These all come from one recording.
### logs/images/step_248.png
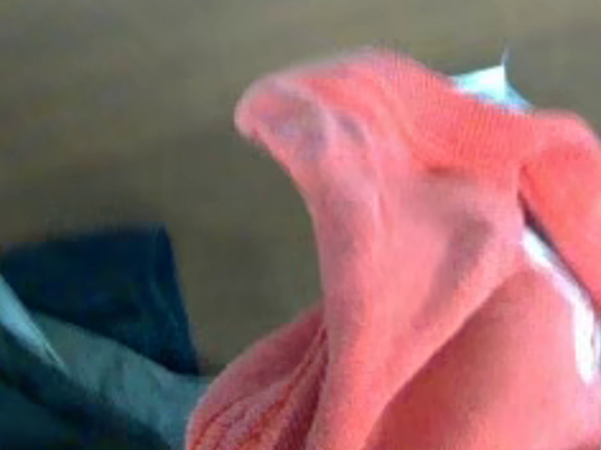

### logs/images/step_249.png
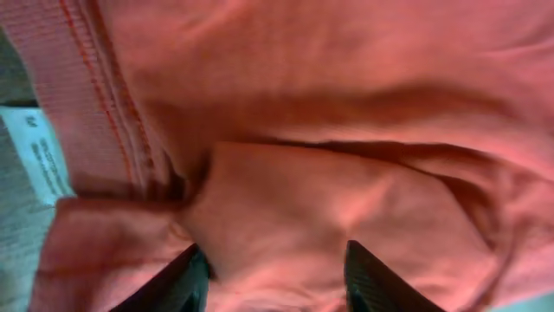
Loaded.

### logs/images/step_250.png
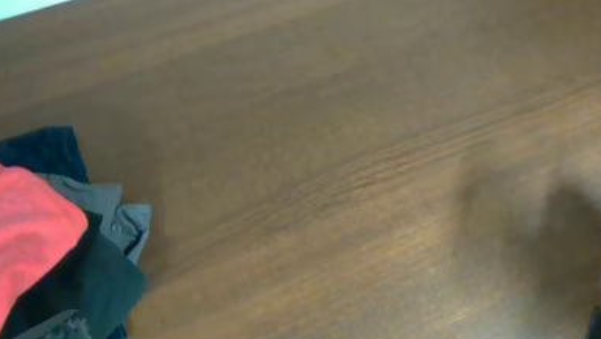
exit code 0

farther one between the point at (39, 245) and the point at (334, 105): point at (334, 105)
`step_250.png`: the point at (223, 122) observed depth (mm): 627
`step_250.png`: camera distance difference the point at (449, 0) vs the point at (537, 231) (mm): 146
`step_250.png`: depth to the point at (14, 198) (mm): 446
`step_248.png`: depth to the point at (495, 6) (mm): 487
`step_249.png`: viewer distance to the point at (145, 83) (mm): 77
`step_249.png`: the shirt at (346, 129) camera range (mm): 99
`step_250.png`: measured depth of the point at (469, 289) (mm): 540
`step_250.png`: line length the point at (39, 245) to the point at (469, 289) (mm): 417
